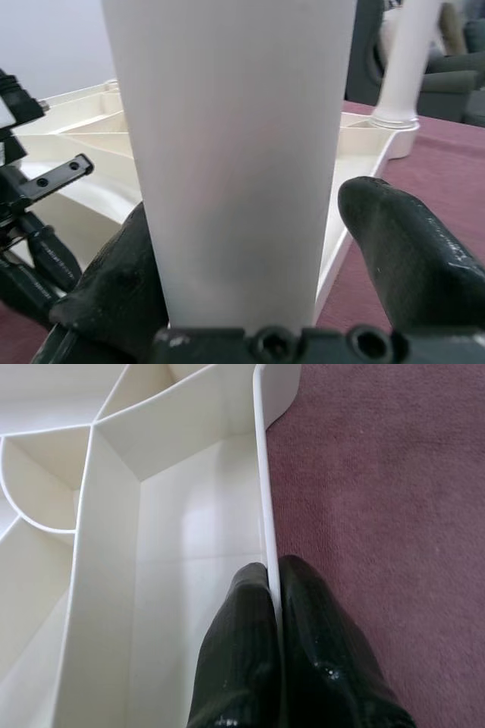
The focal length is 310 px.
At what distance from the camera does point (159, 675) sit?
12.1cm

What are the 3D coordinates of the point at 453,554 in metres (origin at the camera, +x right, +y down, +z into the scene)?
(0.083, 0.003, 0.122)

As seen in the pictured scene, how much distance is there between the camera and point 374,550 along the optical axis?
0.423 feet

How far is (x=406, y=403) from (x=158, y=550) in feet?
0.463

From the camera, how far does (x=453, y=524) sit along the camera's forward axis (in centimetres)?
12.7

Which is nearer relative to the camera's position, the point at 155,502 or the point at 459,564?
the point at 459,564

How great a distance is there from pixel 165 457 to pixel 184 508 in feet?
0.099

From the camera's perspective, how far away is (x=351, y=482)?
14.3 centimetres

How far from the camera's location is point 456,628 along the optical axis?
11.2cm

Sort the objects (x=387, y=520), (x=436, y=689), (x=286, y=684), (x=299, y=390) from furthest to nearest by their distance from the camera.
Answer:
(x=299, y=390), (x=387, y=520), (x=436, y=689), (x=286, y=684)

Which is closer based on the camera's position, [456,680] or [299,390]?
[456,680]

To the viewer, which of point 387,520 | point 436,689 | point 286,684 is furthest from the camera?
point 387,520

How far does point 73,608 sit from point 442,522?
14.4 centimetres

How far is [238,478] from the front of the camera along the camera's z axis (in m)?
0.158

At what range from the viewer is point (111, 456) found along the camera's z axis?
14.9 centimetres

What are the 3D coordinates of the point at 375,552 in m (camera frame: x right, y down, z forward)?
(0.054, 0.003, 0.128)

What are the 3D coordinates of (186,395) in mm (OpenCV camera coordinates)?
(-26, -68, 139)

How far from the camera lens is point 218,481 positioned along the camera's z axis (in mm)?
159

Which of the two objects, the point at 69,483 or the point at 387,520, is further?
the point at 69,483

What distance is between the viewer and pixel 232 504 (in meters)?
0.152

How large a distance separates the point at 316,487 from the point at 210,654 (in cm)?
10.4

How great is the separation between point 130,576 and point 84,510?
0.114ft

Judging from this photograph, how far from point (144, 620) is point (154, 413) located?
0.093 metres
